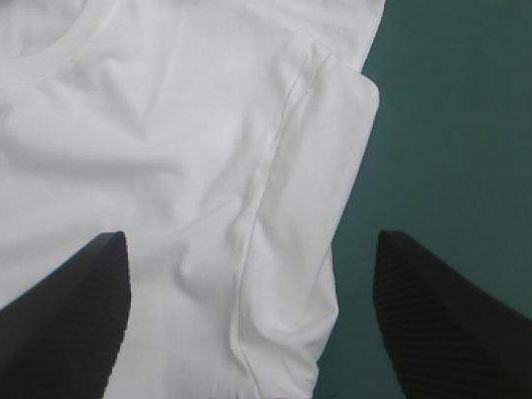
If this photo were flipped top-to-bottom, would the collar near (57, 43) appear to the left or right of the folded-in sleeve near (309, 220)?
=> left
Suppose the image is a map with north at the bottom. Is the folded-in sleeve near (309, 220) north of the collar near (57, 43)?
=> yes
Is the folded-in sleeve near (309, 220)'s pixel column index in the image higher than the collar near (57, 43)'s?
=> yes
